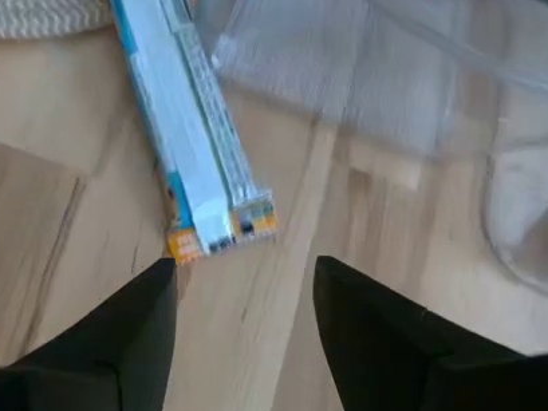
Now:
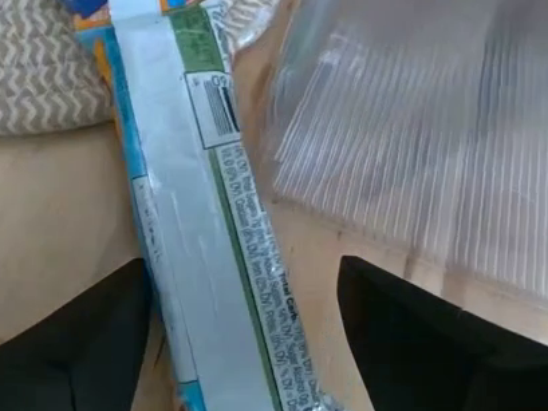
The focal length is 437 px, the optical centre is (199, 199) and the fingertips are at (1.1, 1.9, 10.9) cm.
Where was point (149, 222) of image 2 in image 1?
[141, 82]
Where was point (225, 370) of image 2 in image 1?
[193, 162]
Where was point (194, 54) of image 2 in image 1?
out of view
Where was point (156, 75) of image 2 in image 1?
out of view
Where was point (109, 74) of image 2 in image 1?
out of view
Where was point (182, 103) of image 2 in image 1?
[156, 5]
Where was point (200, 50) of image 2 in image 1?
out of view
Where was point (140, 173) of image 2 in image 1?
[132, 49]
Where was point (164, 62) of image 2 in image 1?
out of view
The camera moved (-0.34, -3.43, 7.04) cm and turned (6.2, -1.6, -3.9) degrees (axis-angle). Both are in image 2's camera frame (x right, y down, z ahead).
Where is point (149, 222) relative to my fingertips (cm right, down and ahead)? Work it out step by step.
Match in image 1: (141, 82)
Lens distortion: small
Corrected for the turn = (141, 82) rotated by (-6.2, 1.6, 3.9) degrees = (161, 129)
Disparity in y = 129 − 222 = -93 px
Pixels from centre = 129 − 199 = -70 px
Depth = (focal length × move down − pixels from centre × move ahead) / disparity = (437 × (-3.43) − (-70) × 7.04) / (-93) = (-1498.91 − (-492.8)) / (-93) = -1006.11 / (-93) = 10.8 cm
Right of the camera = (x − centre x) × depth / focal length = (149 − 199) × 10.8 / 437 = -1.2 cm
Down from the camera = (y − centre y) × depth / focal length = (222 − 199) × 10.8 / 437 = 0.6 cm
Offset = (right, down, depth) − fingertips = (-1.2, 0.6, 10.8) − (1.1, 1.9, 10.9) = (-2.3, -1.3, -0.1) cm
Is that point where the fingertips would close? maybe
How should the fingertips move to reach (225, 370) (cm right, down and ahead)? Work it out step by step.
Match in image 1: (193, 162)
Lens distortion: small
Corrected for the turn = (193, 162) rotated by (-6.2, 1.6, 3.9) degrees = (206, 209)
Disparity in y = 209 − 370 = -161 px
Pixels from centre = 209 − 199 = 10 px
Depth = (focal length × move down − pixels from centre × move ahead) / disparity = (437 × (-3.43) − 10 × 7.04) / (-161) = (-1498.91 − 70.4) / (-161) = -1569.31 / (-161) = 9.7 cm
Right of the camera = (x − centre x) × depth / focal length = (225 − 199) × 9.7 / 437 = 0.6 cm
Down from the camera = (y − centre y) × depth / focal length = (370 − 199) × 9.7 / 437 = 3.8 cm
Offset = (right, down, depth) − fingertips = (0.6, 3.8, 9.7) − (1.1, 1.9, 10.9) = (-0.5, 1.9, -1.2) cm
Is that point where the fingertips would close? maybe
